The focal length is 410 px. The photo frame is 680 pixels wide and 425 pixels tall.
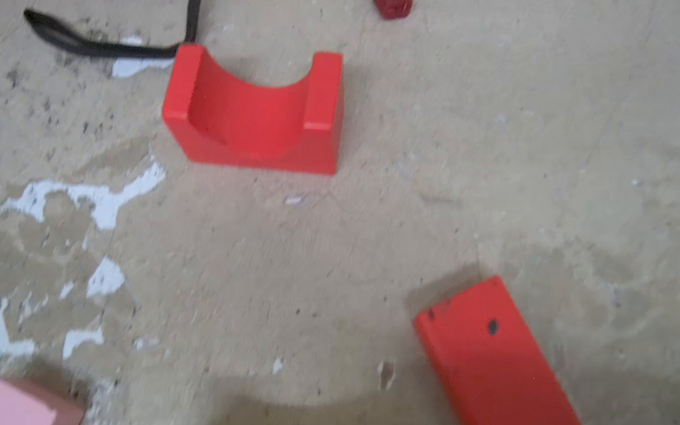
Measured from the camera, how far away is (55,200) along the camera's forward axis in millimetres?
166

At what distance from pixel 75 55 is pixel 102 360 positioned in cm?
13.5

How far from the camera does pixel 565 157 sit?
0.542 feet

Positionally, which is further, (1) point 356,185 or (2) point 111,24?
(2) point 111,24

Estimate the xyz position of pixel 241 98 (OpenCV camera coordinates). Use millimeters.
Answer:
(-38, -40, 163)

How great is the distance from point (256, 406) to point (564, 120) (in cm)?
15.5

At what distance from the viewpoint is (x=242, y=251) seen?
154 millimetres

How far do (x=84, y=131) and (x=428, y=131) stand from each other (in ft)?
0.480

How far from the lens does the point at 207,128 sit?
15.2 centimetres

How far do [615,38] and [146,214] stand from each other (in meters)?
0.203

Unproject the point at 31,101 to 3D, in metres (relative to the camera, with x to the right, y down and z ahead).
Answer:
(-0.140, -0.046, 0.186)

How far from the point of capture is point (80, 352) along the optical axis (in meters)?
0.141

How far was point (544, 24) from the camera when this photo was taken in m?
0.190

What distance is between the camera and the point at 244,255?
154 mm

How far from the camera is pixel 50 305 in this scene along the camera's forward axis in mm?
149

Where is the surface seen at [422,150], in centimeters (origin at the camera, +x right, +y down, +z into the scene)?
(3.2, -2.1, 16.8)

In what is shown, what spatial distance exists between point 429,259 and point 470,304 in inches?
1.01

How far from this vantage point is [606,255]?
5.90 inches

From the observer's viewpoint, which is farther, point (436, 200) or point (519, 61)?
point (519, 61)

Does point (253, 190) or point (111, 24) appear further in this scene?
point (111, 24)

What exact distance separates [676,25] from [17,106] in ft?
0.932
